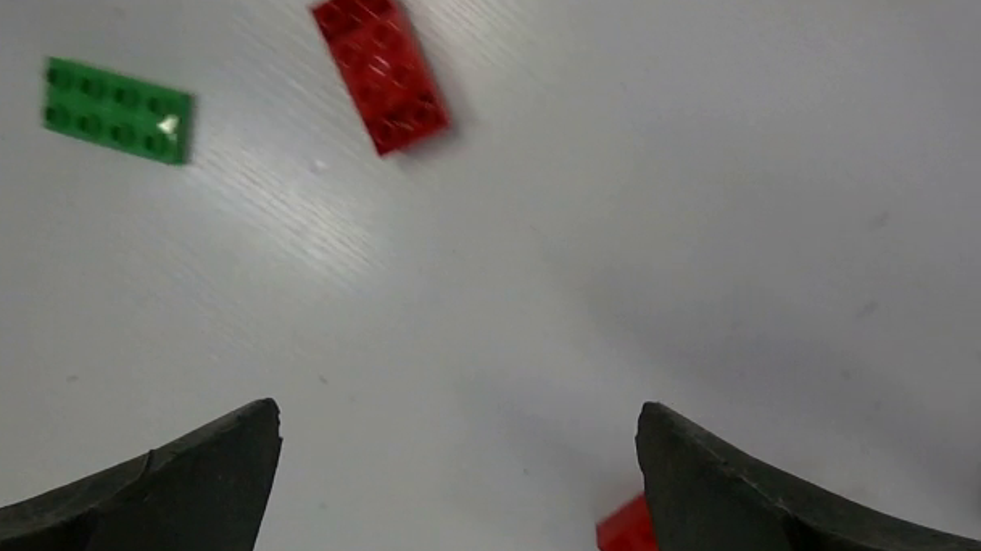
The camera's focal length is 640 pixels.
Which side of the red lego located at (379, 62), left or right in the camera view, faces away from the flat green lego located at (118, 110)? right
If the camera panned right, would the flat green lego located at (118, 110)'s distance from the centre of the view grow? yes
